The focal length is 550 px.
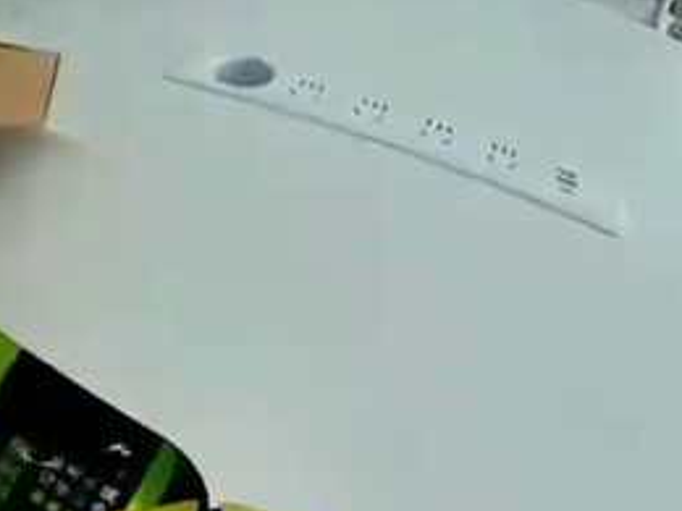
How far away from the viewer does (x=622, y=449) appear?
0.188m

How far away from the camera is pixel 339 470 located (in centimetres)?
16.7

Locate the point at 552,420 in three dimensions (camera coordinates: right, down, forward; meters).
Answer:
(0.082, 0.061, 0.193)

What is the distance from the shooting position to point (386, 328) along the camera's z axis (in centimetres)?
21.2

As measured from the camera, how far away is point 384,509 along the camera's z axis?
0.523 ft

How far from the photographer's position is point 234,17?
1.368 ft

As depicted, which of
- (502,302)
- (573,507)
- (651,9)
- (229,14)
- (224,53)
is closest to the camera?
(573,507)

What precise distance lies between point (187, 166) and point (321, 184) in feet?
0.219

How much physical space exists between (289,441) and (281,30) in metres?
0.335

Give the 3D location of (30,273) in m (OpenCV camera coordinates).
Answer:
(-0.124, 0.008, 0.197)

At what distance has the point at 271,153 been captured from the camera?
0.923 feet

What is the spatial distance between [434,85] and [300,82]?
0.319ft

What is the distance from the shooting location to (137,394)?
6.75 inches

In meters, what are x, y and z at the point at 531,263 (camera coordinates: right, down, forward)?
(0.091, 0.004, 0.254)

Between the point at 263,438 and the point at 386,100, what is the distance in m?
0.240

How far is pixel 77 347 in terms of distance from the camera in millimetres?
179

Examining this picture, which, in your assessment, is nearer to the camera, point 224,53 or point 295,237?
point 295,237

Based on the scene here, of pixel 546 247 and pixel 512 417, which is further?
pixel 546 247

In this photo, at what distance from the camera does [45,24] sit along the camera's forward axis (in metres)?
0.379

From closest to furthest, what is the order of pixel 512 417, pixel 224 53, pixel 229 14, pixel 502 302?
1. pixel 512 417
2. pixel 502 302
3. pixel 224 53
4. pixel 229 14

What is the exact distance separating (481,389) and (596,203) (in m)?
0.164

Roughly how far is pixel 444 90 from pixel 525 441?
25.8cm

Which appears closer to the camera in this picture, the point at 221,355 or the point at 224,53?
the point at 221,355
